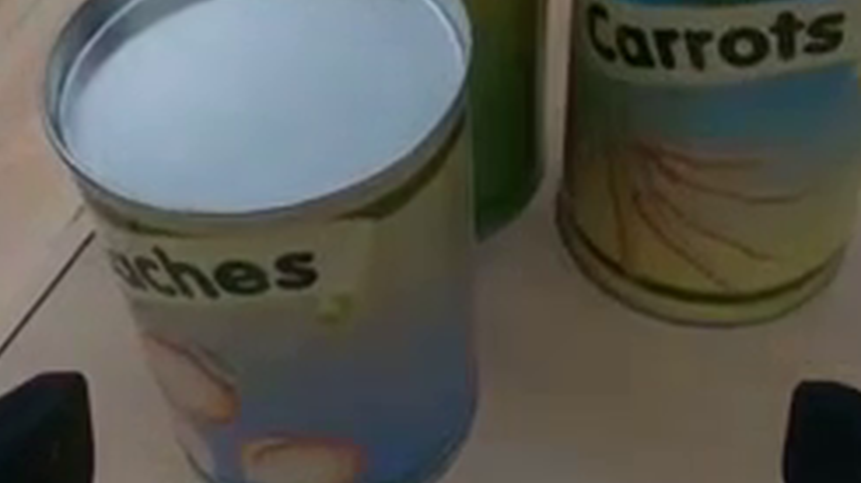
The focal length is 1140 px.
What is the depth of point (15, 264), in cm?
34.5
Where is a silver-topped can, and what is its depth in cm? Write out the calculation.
Position in the image: (257, 75)
Edge pixels: (99, 230), (466, 218)
Apparent span = sqrt((466 - 99)^2 + (230 - 218)^2) = 367 px
Actual span ≈ 5.8 cm
Depth = focal length * actual span / apparent span = 1140 * 5.8 / 367 = 18.0 cm
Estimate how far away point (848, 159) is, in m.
0.221
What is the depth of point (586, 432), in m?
0.244
